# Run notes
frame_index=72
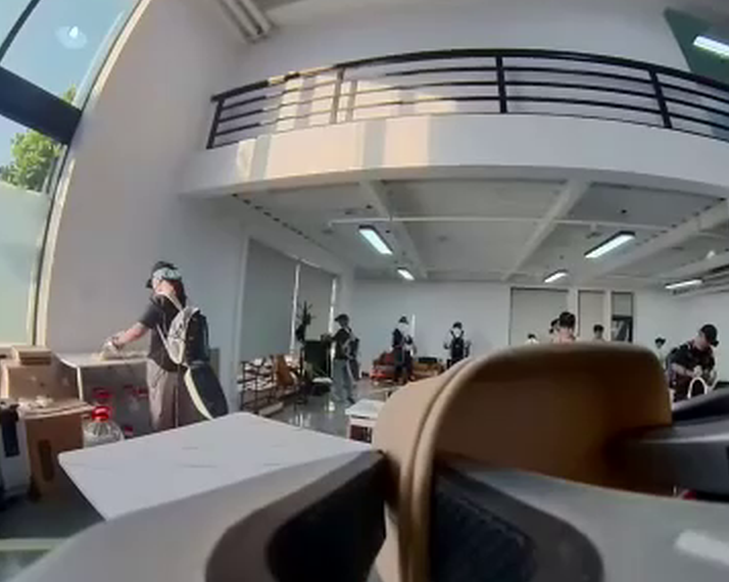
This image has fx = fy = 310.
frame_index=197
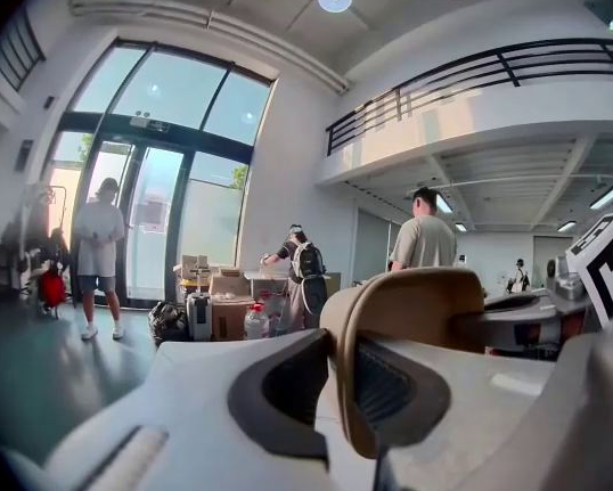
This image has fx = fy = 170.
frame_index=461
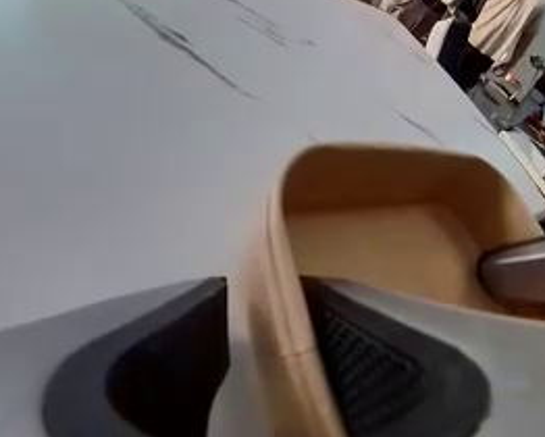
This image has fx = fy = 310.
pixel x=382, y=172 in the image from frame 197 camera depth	2.6 meters.
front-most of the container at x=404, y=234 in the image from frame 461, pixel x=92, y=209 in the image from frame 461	Pixel x=92, y=209 in the image from frame 461.
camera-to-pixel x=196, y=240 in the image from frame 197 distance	2.3 meters.
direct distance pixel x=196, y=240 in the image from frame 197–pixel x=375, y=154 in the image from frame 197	2.7 meters.
